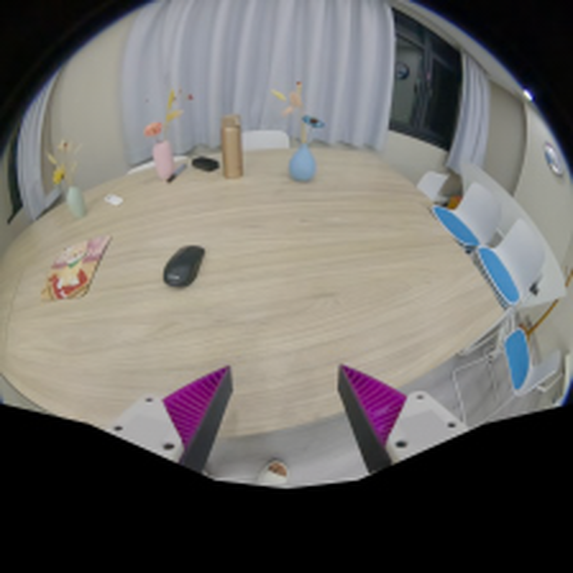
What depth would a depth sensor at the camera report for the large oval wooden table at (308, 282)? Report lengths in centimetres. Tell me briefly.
It's about 40.7 cm away.
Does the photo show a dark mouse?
Yes
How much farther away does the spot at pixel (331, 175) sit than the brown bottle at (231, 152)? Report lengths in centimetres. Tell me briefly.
Looks like 15.2 cm.
